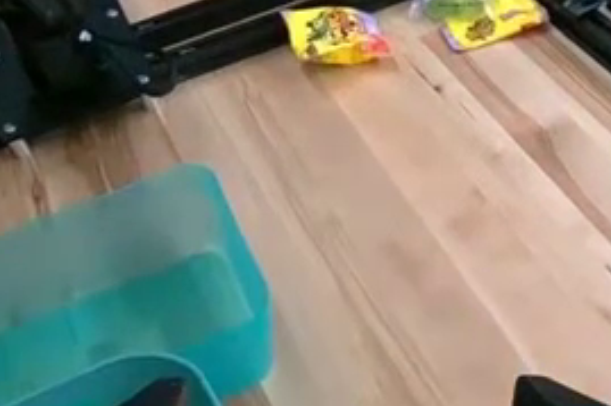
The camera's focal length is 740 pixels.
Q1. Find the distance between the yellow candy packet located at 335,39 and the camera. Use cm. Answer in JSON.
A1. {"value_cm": 57.2}

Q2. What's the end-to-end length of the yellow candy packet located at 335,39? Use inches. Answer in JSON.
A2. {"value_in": 2.9}

